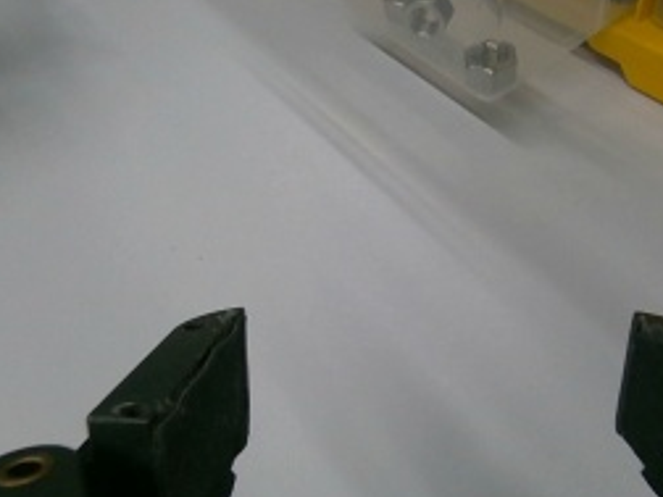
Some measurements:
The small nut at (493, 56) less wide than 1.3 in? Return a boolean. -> true
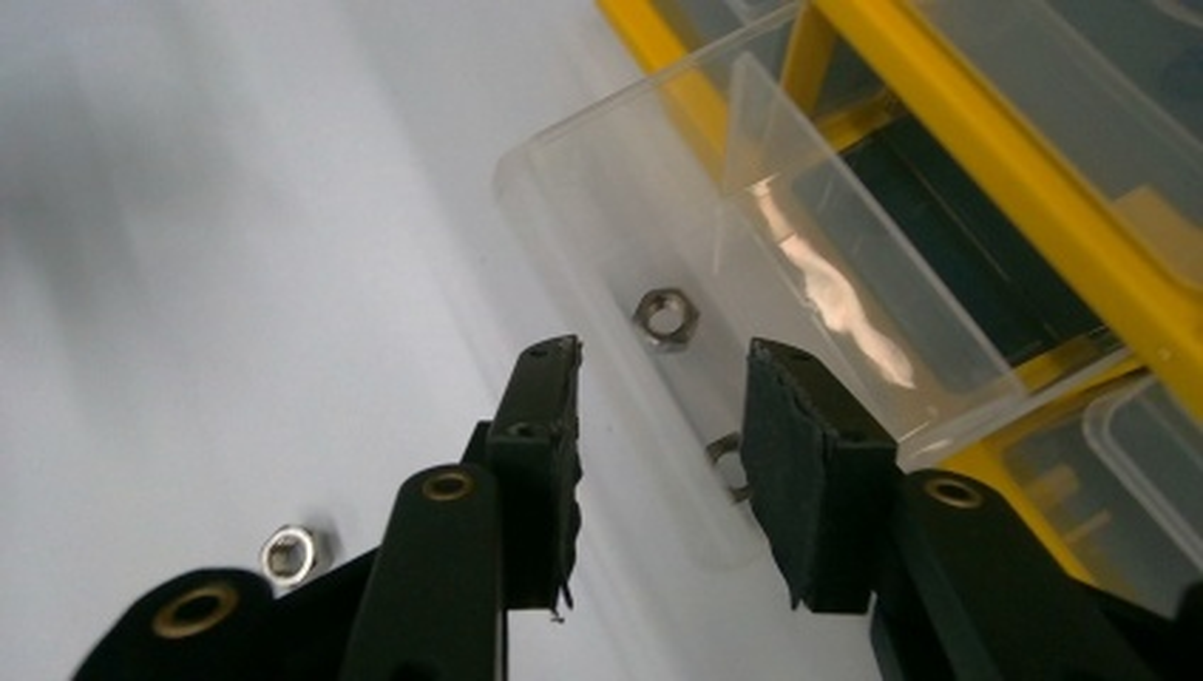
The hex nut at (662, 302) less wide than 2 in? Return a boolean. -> true
